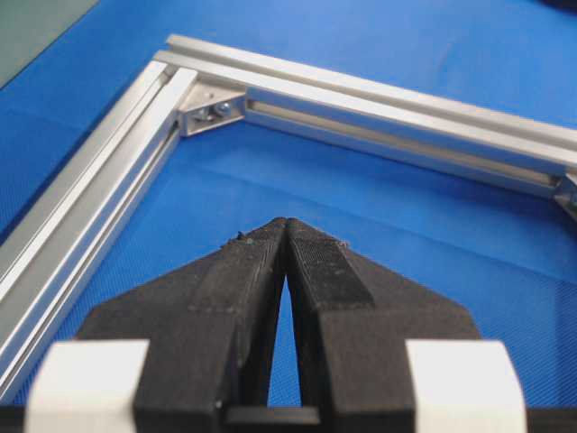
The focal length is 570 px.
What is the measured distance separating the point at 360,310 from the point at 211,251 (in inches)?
7.87

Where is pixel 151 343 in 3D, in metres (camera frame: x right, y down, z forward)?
(-0.015, 0.016, 0.070)

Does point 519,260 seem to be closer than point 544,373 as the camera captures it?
No

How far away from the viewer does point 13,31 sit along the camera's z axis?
1.171 feet

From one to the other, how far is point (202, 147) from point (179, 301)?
0.24 meters

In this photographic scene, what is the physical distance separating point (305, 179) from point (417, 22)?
190 millimetres

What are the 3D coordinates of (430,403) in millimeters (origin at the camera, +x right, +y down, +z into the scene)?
(16, 21, 62)

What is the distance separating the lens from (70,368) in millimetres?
66

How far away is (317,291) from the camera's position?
0.287 feet

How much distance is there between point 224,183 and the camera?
0.30 m

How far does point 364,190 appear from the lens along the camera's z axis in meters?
0.30

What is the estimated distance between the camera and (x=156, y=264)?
0.26m

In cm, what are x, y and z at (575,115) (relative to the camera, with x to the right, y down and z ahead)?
(18.8, -6.1, 36.1)

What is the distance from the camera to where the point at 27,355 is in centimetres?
21.9

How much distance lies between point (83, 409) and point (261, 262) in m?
0.05

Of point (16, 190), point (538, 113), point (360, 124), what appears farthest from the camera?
point (538, 113)

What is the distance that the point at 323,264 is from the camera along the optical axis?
104 mm

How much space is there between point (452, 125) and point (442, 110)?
0.01 metres

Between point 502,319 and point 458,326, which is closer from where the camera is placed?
point 458,326

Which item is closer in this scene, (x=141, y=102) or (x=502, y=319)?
(x=502, y=319)

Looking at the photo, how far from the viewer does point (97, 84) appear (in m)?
0.35

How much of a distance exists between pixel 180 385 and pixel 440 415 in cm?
2.8

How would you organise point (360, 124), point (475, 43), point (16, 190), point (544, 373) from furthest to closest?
point (475, 43), point (360, 124), point (16, 190), point (544, 373)
